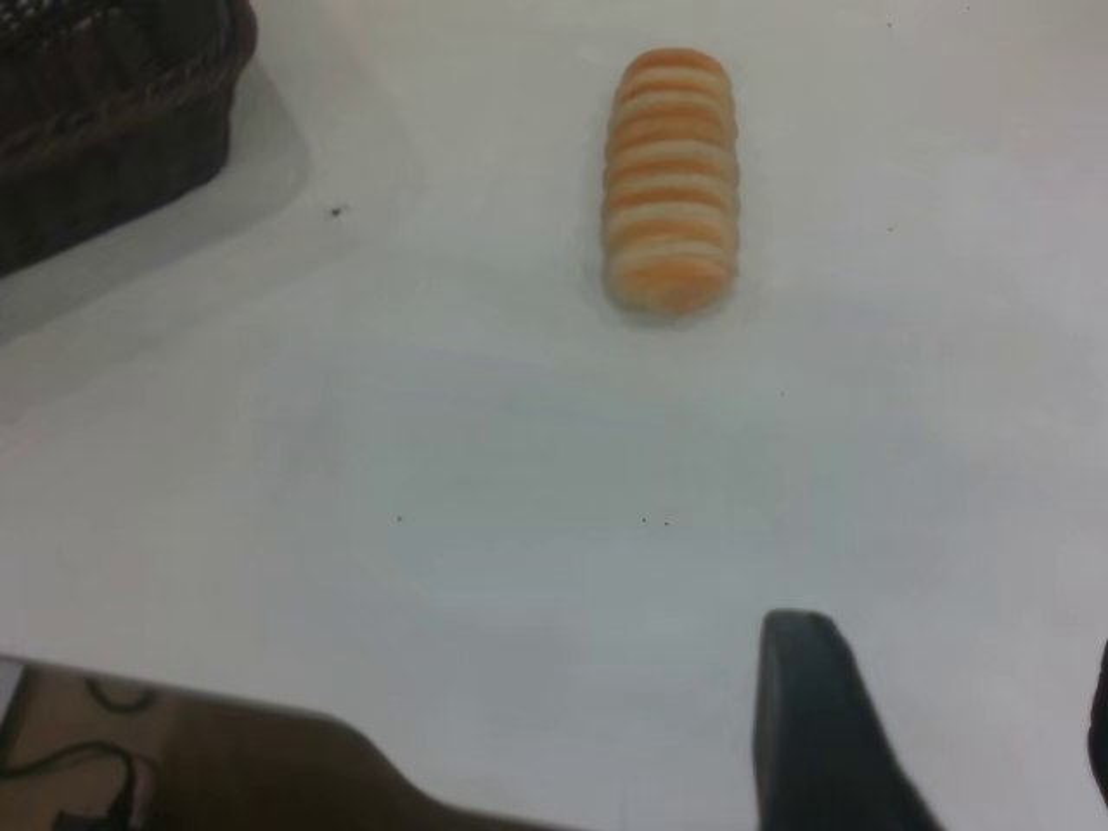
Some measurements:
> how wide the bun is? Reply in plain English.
63 mm wide.
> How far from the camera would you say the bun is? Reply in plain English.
About 478 mm.
